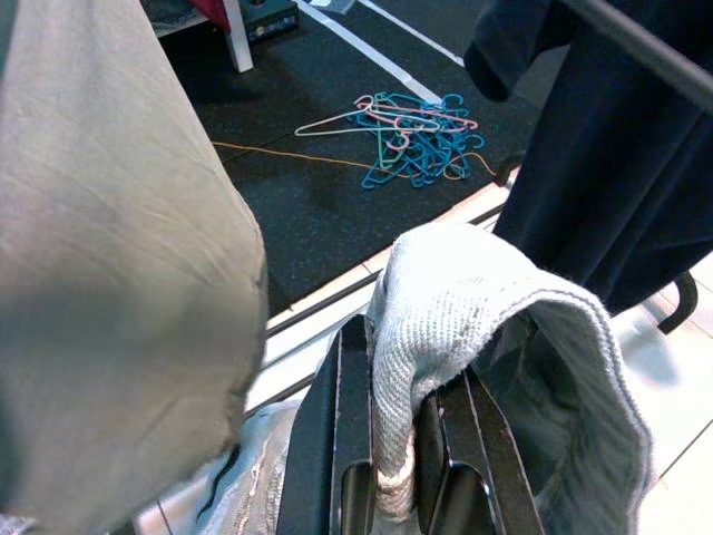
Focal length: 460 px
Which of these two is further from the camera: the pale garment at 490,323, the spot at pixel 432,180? spot at pixel 432,180
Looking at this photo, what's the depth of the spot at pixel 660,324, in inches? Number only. 36.4
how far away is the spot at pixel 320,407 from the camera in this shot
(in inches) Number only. 2.9
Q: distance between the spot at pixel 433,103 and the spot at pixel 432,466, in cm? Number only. 138.5
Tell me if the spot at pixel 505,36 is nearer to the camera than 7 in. No.
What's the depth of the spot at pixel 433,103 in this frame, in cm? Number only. 134.3
